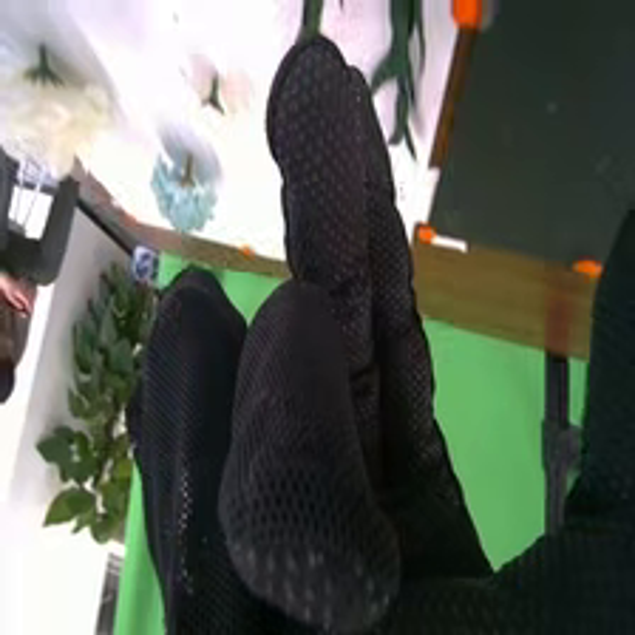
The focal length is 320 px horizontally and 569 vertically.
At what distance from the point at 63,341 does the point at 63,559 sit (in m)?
1.022

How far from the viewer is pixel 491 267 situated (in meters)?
0.245

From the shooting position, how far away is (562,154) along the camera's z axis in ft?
0.516

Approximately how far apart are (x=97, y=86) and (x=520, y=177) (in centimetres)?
26.4

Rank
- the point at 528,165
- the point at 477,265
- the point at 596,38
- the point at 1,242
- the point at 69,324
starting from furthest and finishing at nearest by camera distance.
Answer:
the point at 69,324, the point at 1,242, the point at 477,265, the point at 528,165, the point at 596,38

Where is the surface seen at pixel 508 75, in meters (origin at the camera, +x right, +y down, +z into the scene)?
(0.081, -0.058, 0.136)

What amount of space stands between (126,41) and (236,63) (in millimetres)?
66

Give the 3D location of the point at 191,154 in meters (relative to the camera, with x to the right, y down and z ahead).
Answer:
(-0.097, -0.068, 0.240)

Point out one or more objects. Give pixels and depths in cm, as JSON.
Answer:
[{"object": "pale-blue flower", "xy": [185, 188], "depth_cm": 24.0}]

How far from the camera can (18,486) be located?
2344mm

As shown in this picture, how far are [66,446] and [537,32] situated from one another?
129.23 inches

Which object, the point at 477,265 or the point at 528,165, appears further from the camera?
the point at 477,265

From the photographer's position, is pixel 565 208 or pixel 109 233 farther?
pixel 109 233

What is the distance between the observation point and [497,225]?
207mm

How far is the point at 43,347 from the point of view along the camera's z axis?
2434 mm

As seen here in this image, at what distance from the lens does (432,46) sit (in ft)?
0.447

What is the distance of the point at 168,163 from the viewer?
250mm

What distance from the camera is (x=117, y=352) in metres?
2.626
